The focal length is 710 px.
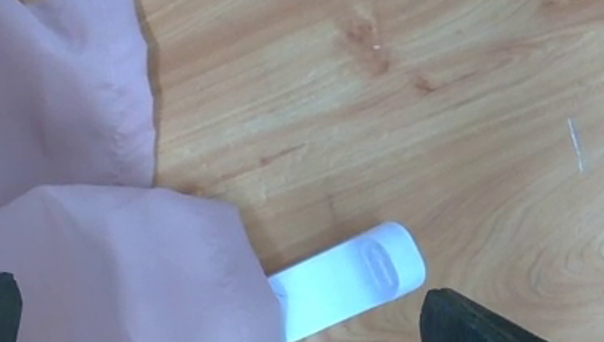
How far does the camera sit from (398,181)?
0.311m

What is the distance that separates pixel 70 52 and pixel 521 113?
0.636 ft

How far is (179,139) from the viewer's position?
1.066 ft

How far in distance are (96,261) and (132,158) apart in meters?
0.067

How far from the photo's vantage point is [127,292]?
0.881 feet

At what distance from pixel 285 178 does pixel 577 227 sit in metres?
0.122

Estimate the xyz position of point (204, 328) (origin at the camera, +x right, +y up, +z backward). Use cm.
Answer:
(-3.9, -6.1, -27.0)

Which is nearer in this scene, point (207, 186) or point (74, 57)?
point (74, 57)

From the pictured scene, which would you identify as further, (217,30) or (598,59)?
(217,30)

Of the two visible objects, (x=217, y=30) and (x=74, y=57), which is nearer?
(x=74, y=57)

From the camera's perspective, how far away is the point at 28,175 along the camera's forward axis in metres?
0.323

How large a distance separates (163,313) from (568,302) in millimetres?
166

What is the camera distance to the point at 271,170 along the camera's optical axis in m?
0.319

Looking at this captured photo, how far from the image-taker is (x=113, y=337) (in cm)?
25.6

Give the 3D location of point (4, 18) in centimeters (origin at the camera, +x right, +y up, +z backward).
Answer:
(-13.2, 6.7, -30.0)

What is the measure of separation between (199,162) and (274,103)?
43mm

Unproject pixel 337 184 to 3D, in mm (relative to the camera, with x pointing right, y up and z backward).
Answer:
(14, -6, -315)

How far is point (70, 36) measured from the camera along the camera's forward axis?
1.013ft

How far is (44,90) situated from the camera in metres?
0.306

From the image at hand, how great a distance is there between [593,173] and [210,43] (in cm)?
17.3

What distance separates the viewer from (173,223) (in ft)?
0.925
